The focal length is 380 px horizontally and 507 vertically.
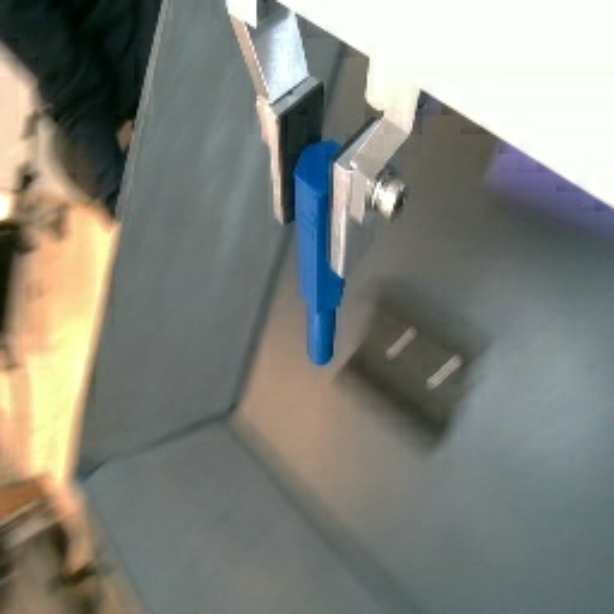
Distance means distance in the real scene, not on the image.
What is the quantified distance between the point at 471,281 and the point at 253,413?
32.5cm

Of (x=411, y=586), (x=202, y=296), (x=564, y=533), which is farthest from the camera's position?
(x=202, y=296)

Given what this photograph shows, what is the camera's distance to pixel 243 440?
538 mm

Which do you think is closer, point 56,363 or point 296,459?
point 296,459

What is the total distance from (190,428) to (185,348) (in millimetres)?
97

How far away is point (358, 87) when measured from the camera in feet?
1.499

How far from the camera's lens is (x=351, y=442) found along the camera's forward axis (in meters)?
0.456

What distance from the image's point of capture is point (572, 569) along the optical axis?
0.331 m

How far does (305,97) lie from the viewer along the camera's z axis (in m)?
0.122

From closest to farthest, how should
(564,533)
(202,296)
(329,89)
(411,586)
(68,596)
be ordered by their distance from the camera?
(564,533) → (411,586) → (329,89) → (202,296) → (68,596)

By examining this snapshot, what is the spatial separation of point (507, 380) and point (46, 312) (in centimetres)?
217.1

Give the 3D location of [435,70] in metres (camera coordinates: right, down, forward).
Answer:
(0.026, -0.034, 0.071)

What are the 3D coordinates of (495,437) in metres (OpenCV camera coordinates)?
(0.192, 0.097, 0.367)

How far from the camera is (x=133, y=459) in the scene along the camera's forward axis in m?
0.541

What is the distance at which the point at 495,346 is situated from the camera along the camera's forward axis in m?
0.369

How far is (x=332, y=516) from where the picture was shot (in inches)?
18.46

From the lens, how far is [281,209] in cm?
14.1

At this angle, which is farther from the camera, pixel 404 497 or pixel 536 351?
pixel 404 497

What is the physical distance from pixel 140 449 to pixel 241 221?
29.4cm

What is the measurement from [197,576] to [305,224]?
42.8 centimetres

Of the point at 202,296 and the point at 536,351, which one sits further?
the point at 202,296

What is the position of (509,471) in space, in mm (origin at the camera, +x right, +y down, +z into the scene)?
(203, 120, 359)

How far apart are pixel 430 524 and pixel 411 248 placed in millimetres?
226
